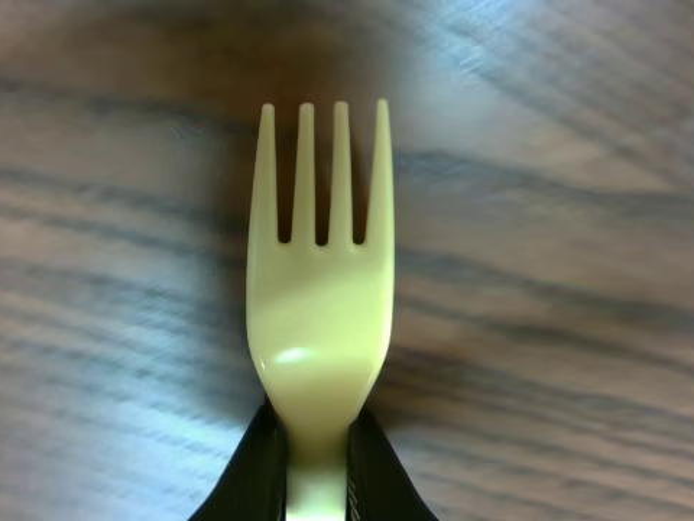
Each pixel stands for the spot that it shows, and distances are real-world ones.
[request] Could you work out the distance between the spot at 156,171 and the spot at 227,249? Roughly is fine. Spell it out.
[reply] Two centimetres
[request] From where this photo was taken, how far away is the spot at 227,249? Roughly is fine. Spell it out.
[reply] Eight centimetres
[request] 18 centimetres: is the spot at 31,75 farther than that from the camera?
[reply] No
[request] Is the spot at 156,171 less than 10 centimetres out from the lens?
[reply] Yes
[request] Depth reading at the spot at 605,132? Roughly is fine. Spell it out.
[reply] Eight centimetres
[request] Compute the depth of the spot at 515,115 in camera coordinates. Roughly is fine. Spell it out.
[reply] Eight centimetres
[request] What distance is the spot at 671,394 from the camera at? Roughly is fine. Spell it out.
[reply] Ten centimetres
